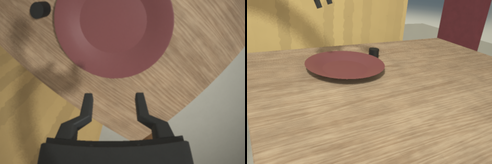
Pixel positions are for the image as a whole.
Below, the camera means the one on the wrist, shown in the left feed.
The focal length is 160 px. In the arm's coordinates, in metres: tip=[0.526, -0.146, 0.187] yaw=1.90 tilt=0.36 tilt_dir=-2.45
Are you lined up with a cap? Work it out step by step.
Cap: at (40, 9)
Spot straight below the gripper: (124, 46)
Offset right in the picture: about -0.159 m
Offset up in the picture: about 0.081 m
Picture right, in the arm's axes = (cos(yaw), sin(yaw)) = (cos(1.90), sin(1.90)) = (-0.323, 0.946)
Picture up, in the arm's axes = (-sin(yaw), cos(yaw)) = (-0.946, -0.323)
Move = offset right * picture right + offset up * picture up = -0.159 * (-0.323, 0.946) + 0.081 * (-0.946, -0.323) = (-0.025, -0.177) m
Goal = tip + move = (0.526, -0.146) + (-0.025, -0.177) = (0.501, -0.323) m
Length of the move = sqrt((-0.025)^2 + (-0.177)^2) = 0.179 m
Lined up (within 0.02 m)? 0.179 >= 0.02, so no
